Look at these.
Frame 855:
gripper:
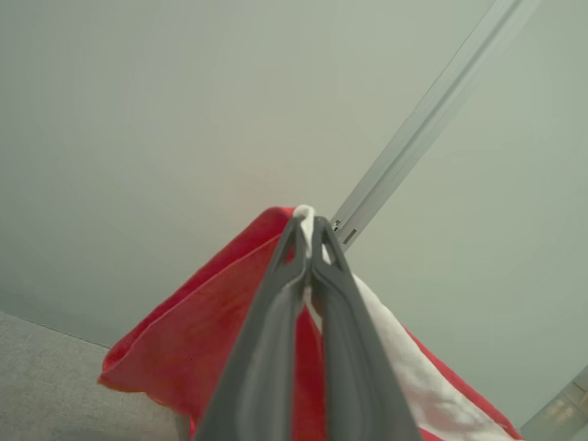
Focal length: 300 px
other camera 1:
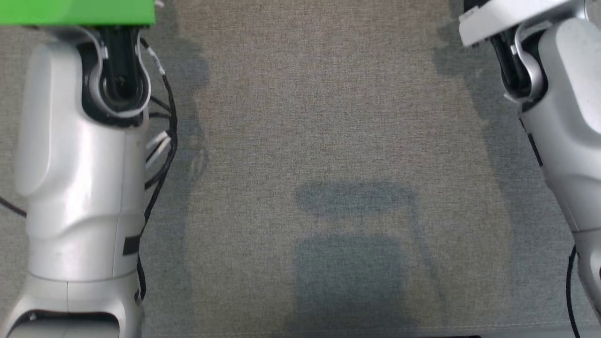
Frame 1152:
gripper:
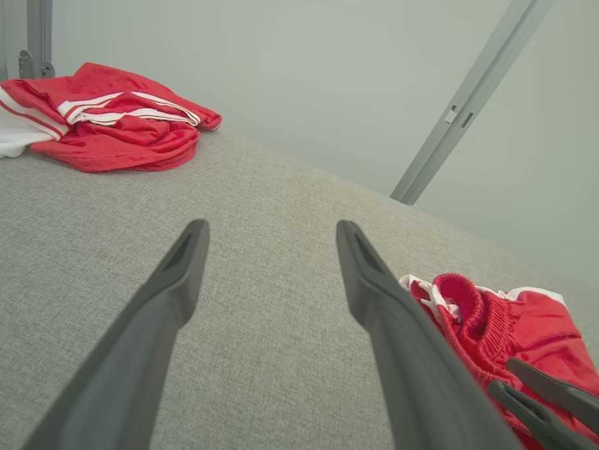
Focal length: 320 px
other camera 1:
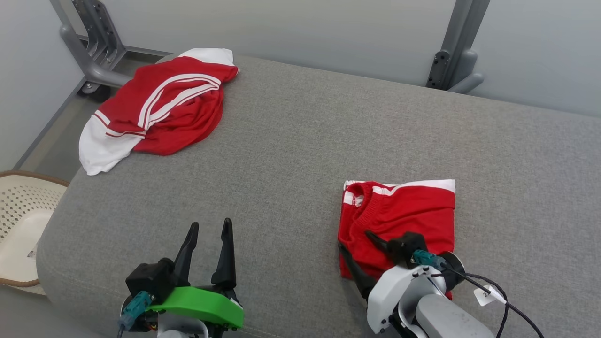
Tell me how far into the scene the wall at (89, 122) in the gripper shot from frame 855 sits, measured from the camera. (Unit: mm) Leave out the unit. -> 396
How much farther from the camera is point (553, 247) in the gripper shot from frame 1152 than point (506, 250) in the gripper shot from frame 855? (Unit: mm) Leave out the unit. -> 252
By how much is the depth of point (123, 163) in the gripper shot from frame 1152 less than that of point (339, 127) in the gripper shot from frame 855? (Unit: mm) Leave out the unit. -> 178
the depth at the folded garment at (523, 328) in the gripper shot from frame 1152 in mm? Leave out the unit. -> 263
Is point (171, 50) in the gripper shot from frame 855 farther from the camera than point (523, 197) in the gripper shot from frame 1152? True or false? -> False
